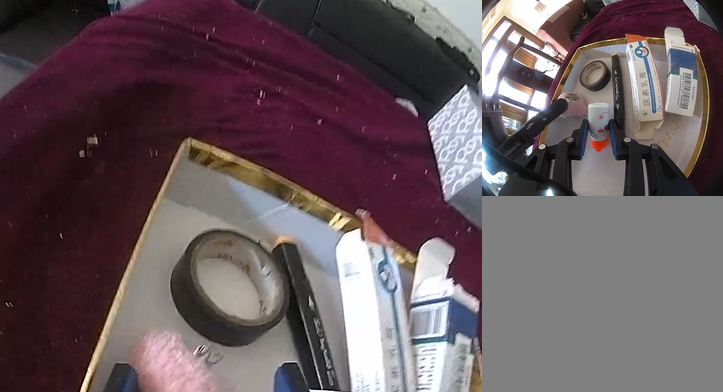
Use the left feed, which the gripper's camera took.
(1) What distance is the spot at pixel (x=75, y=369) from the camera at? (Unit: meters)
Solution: roughly 0.133 m
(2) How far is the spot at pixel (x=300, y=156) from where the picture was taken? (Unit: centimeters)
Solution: roughly 33.5 cm
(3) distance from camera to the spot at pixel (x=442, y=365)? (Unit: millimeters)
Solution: roughly 187 mm
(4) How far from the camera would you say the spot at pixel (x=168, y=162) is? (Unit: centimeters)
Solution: roughly 24.7 cm
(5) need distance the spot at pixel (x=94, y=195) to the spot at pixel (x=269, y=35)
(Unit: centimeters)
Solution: roughly 41.9 cm
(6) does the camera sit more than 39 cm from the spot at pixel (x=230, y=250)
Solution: no
